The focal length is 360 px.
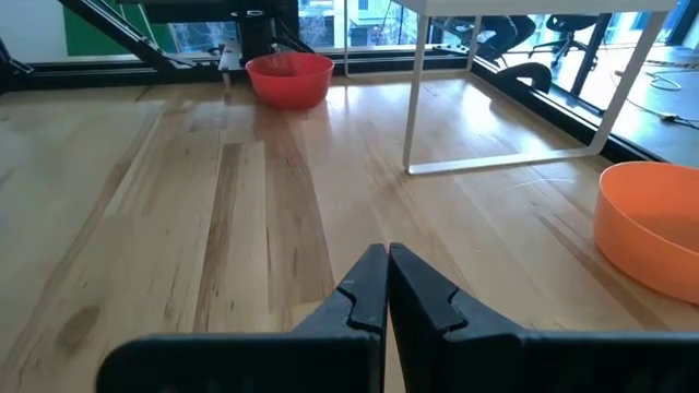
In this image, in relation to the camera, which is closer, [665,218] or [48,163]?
[665,218]

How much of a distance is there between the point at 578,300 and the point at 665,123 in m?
2.855

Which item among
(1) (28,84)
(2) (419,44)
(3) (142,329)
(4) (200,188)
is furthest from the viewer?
(1) (28,84)

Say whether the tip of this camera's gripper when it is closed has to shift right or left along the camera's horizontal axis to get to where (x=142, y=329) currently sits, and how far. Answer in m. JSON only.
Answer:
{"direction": "left", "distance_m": 0.136}

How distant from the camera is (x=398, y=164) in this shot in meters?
0.371

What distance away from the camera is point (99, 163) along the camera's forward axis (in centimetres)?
36.2

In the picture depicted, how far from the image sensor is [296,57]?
20.90 inches

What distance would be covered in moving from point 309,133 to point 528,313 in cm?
29.8

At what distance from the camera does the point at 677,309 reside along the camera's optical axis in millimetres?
227

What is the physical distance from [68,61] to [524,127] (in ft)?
2.264

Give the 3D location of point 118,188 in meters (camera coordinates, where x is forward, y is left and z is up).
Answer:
(0.327, 0.216, 0.009)

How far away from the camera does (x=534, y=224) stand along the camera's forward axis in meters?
0.295

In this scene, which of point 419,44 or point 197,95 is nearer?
point 419,44

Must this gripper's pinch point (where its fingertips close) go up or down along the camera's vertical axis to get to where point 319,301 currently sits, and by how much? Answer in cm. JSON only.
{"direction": "down", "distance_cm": 4.7}

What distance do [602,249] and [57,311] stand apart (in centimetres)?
37.0

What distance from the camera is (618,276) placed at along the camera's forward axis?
25.0cm

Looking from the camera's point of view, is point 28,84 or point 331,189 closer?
point 331,189

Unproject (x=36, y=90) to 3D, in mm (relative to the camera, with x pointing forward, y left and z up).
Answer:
(521, 464, 158)

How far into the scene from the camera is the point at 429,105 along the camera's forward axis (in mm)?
504

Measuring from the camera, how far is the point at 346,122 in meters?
0.451

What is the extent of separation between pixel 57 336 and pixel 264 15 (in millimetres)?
483

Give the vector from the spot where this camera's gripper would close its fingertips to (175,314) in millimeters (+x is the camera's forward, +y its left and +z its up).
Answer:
(110, 121, -53)

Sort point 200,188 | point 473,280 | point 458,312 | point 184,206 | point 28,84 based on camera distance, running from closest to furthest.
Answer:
point 458,312
point 473,280
point 184,206
point 200,188
point 28,84

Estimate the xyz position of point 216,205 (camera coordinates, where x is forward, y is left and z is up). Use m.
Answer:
(0.310, 0.119, -0.006)

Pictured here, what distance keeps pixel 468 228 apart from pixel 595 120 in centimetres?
26.5

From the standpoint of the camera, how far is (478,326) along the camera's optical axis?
6.1 cm

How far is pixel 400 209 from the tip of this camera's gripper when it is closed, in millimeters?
202
